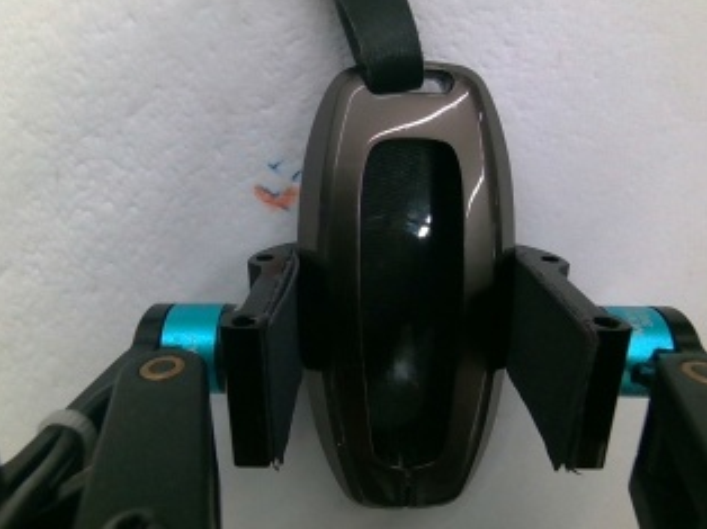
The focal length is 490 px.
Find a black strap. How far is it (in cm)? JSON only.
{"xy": [374, 28], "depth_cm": 7.8}
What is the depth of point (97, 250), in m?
0.11
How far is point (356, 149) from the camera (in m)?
0.08
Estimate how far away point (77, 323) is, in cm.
10.8
